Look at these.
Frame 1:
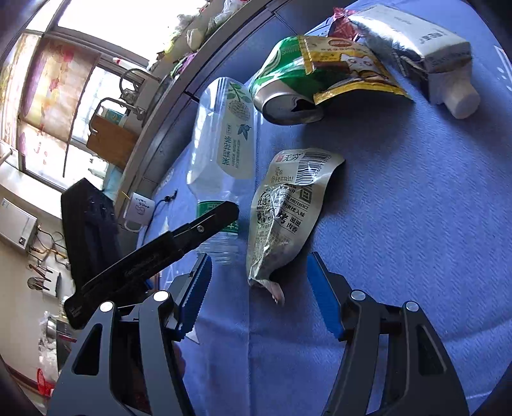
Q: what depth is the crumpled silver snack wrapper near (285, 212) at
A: approx. 14.4 centimetres
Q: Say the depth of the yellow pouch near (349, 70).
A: approx. 11.2 centimetres
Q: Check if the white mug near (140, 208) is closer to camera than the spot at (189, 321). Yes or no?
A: no
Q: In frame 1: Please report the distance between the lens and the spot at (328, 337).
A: approx. 10.6 centimetres
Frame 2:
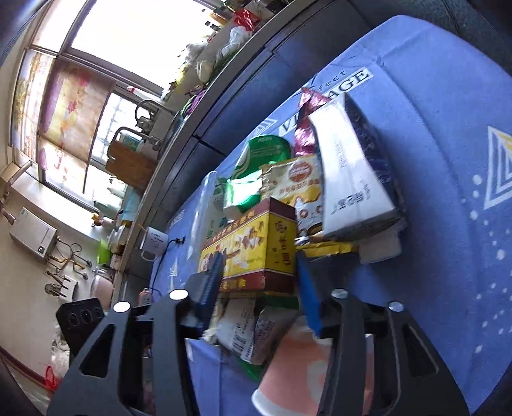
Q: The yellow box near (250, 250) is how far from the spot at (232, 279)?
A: approx. 2.3 centimetres
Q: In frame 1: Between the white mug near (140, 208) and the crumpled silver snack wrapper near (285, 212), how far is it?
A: approx. 53.9 centimetres
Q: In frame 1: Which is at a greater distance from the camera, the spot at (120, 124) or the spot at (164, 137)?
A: the spot at (120, 124)
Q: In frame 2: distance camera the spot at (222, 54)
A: approx. 74.9 centimetres
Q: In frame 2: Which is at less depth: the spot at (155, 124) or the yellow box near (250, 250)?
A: the yellow box near (250, 250)
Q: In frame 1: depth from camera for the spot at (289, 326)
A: approx. 13.0 centimetres
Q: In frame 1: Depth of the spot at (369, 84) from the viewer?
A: approx. 10.4 centimetres
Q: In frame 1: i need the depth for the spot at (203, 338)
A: approx. 20.0 centimetres
